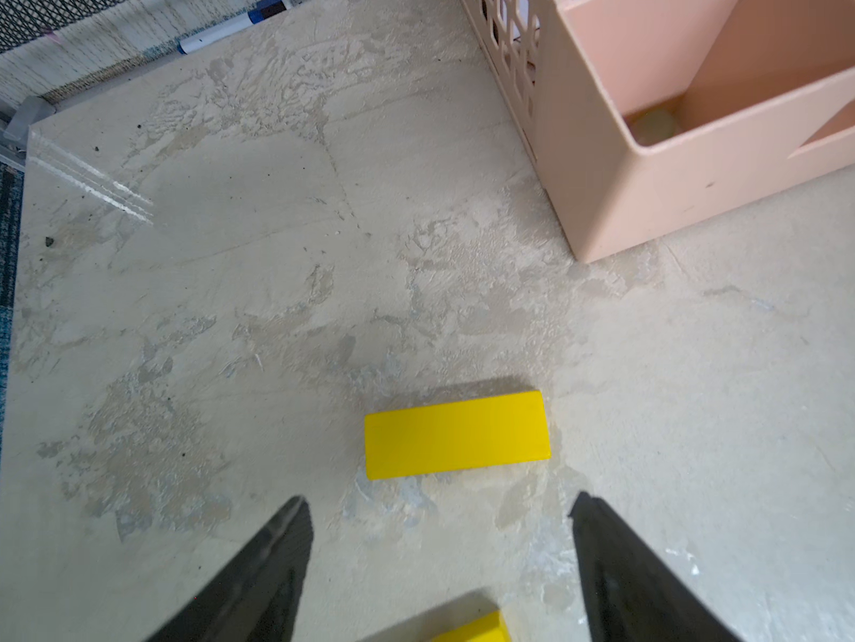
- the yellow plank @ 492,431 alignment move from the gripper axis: 2 cm to the right, 4 cm down
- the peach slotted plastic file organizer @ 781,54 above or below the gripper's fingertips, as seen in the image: above
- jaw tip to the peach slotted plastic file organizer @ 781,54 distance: 20 cm
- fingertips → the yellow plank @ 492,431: 8 cm
